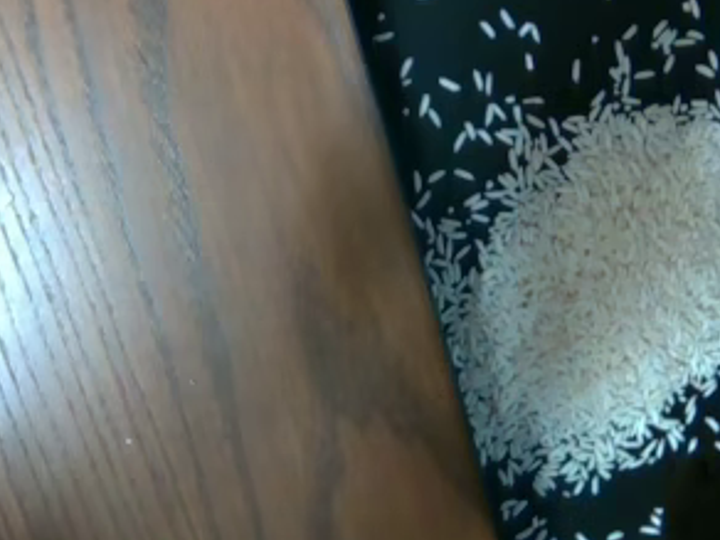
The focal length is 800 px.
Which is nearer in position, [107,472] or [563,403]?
[107,472]

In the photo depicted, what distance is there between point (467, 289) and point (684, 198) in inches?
3.06

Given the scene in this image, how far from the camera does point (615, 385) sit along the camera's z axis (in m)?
0.275

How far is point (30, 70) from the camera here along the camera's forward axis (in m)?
0.228

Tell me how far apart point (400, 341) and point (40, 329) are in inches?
4.46

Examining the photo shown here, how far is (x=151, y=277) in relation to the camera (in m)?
0.245

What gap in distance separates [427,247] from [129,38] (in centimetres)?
11.2

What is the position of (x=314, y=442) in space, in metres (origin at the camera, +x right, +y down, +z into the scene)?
(-0.016, 0.055, 0.263)

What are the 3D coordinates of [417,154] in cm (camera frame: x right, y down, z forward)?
(1.7, -3.6, 25.0)

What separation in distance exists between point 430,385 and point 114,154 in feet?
0.409

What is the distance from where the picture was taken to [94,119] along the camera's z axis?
0.767ft

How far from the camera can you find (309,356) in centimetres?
25.8

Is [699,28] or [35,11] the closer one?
[35,11]

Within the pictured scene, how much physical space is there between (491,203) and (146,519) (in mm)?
149

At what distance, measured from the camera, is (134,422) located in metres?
0.251

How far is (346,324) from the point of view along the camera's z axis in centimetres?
25.8

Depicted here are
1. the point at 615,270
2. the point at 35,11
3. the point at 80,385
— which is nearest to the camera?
the point at 35,11

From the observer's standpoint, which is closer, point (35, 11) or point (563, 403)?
point (35, 11)

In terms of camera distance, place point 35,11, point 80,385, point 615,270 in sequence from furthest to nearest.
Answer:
point 615,270 → point 80,385 → point 35,11

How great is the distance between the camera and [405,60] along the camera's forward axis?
0.244 meters

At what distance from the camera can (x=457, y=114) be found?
250 mm

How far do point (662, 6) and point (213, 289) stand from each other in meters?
0.168

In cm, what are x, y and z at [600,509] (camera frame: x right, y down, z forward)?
(7.9, 7.9, 28.2)
